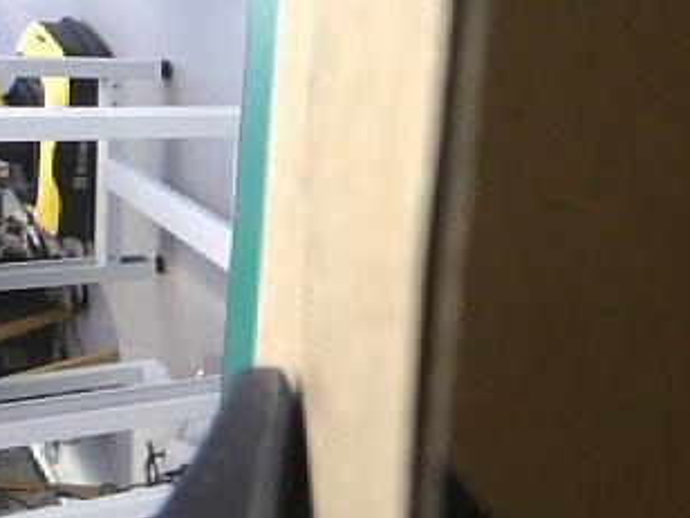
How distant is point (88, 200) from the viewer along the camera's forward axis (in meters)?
3.122

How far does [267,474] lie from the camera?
0.309 feet

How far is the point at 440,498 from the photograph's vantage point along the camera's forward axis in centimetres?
8.9

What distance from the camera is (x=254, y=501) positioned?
0.090 metres

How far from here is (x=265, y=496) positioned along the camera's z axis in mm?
91

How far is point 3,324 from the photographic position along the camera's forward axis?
3380 mm
